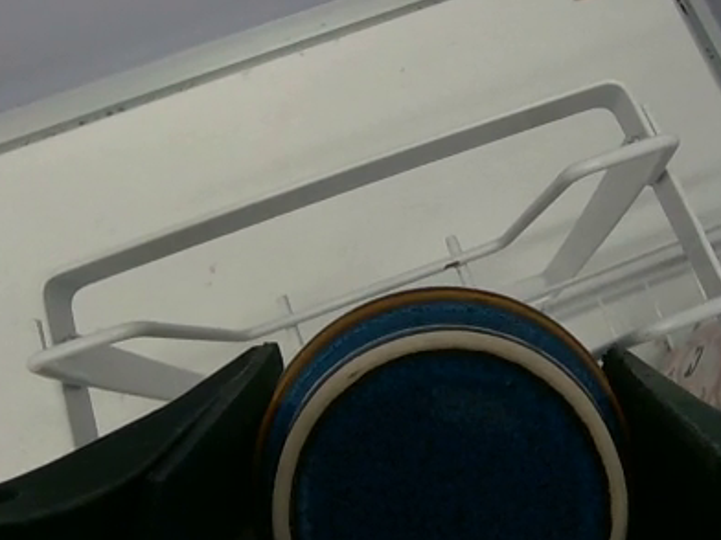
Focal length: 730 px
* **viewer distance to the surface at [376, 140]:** 44 centimetres.
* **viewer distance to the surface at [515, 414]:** 10 centimetres.
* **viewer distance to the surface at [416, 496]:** 10 centimetres.
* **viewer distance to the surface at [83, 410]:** 18 centimetres.
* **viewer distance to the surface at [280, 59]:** 46 centimetres.
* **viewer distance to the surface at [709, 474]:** 8 centimetres.
